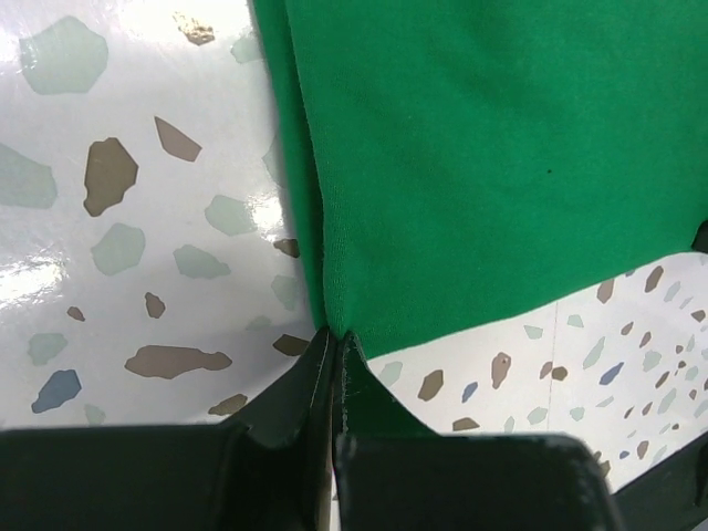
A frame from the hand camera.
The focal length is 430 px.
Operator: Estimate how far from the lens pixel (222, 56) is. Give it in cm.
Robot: 11.2 centimetres.
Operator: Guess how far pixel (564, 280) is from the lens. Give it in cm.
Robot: 19.1 centimetres.
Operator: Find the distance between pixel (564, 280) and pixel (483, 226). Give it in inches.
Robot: 2.3 inches.
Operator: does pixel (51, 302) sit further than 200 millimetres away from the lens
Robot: No.
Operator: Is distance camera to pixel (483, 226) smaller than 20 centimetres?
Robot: Yes.
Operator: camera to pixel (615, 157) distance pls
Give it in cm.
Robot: 17.6 centimetres.
